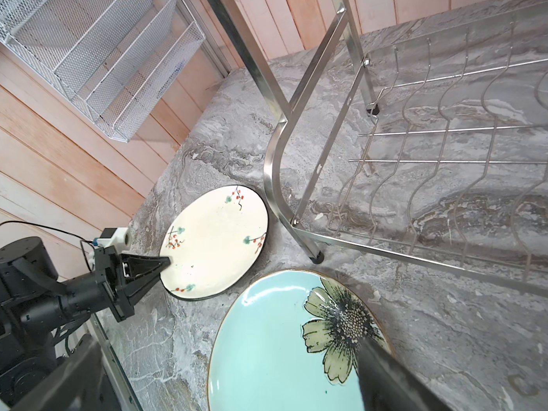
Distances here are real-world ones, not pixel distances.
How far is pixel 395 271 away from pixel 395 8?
461 millimetres

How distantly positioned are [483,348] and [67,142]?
77.9cm

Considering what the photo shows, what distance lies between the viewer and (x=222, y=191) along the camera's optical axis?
0.47m

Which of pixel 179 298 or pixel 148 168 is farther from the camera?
pixel 148 168

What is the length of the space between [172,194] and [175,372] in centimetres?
36.7

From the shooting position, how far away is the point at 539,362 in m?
0.22

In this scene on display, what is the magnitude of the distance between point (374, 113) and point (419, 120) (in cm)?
6.4

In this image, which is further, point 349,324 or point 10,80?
point 10,80

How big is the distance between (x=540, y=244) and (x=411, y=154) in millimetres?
145

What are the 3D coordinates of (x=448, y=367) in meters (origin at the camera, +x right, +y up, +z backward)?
(0.140, -0.124, -0.240)

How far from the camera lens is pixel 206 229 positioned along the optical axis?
45.3 centimetres

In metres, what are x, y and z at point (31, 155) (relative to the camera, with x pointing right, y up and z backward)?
(-0.552, 0.106, -0.517)

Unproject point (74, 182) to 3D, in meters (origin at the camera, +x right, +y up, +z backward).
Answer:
(-0.505, 0.055, -0.591)

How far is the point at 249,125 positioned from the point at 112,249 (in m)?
0.38

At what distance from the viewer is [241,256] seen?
39.0 centimetres

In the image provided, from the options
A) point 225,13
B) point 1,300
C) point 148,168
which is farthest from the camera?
point 148,168

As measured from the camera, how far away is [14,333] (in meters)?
0.27

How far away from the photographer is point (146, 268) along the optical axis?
1.276 feet

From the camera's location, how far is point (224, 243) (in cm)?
42.4

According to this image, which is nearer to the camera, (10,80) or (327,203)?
(327,203)

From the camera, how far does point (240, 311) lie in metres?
0.33

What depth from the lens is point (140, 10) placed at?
560 millimetres

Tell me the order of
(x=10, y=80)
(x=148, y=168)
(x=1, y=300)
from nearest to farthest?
(x=1, y=300) → (x=10, y=80) → (x=148, y=168)
